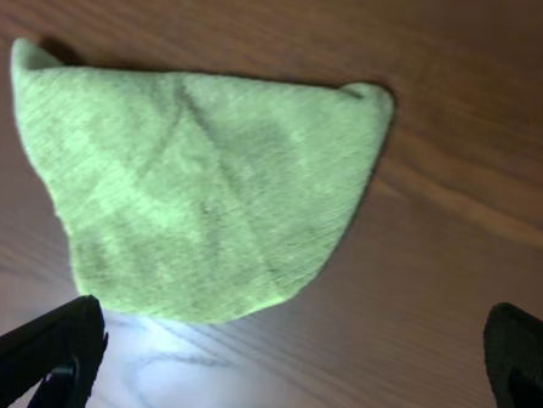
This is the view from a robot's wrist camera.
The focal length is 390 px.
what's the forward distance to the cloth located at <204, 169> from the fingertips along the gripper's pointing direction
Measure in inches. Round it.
8 in
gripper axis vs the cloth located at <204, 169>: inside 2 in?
no
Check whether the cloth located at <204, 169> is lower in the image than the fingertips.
no
